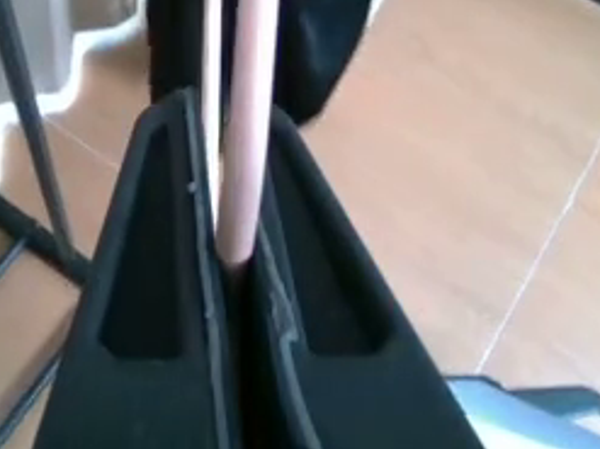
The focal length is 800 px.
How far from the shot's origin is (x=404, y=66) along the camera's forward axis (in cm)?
142.9

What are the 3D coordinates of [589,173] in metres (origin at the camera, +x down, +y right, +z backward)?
(-0.088, 0.463, -1.403)

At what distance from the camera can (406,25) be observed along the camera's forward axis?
146.9 cm

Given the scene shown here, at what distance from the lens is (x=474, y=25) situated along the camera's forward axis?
1.49 metres

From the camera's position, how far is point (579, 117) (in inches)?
56.88

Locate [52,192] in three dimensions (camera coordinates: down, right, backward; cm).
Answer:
(-3.7, -29.3, -91.4)

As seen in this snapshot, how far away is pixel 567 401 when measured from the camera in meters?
1.02

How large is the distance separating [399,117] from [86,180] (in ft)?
1.76

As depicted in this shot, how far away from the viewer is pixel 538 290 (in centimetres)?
129.9

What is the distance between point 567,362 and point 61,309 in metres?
0.74

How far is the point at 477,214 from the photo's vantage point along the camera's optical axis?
1334mm

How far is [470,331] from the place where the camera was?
4.110 ft

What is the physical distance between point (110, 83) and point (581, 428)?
848 millimetres

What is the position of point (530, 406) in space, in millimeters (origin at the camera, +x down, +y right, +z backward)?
(207, 259, -1002)

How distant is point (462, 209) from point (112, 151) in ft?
1.86

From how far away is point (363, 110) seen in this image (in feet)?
4.52
